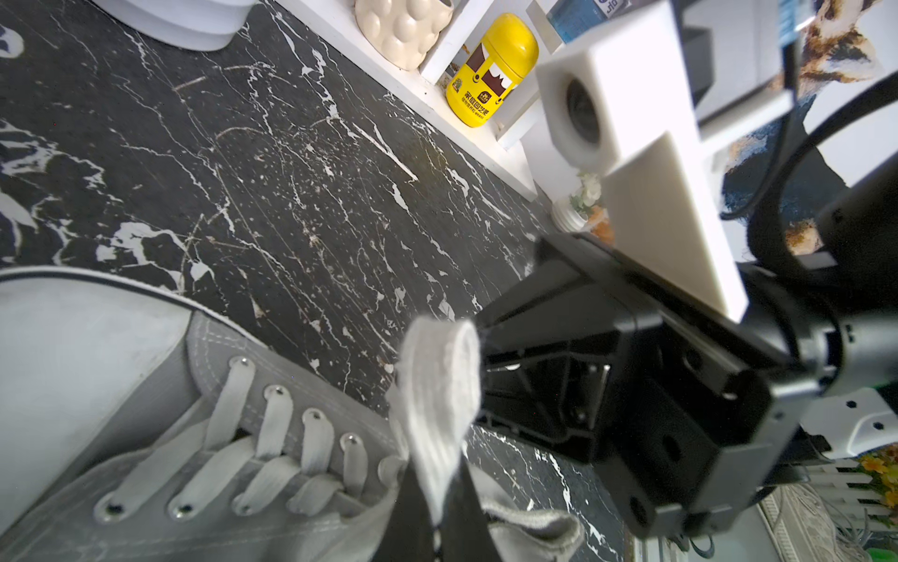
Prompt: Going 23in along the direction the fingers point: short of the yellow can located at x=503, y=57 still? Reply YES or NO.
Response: NO

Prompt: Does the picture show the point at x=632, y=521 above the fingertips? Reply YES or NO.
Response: NO

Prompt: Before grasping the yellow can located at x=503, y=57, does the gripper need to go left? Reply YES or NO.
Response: NO

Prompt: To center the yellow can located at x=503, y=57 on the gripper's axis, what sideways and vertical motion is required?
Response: 3.1in right / 5.3in up

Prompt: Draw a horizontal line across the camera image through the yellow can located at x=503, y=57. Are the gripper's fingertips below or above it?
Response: below

